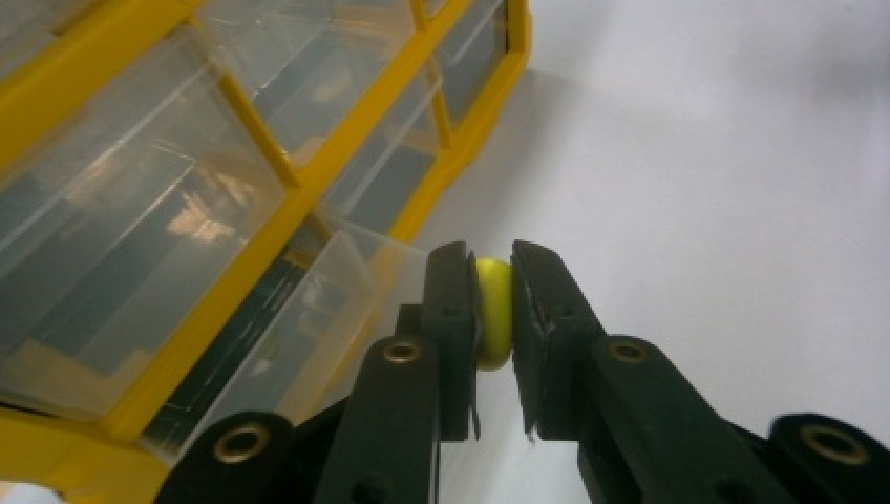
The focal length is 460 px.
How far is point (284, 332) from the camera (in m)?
0.212
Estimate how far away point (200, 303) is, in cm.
18.1
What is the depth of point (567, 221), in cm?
31.8
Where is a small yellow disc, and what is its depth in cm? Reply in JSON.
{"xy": [494, 313], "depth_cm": 9.0}
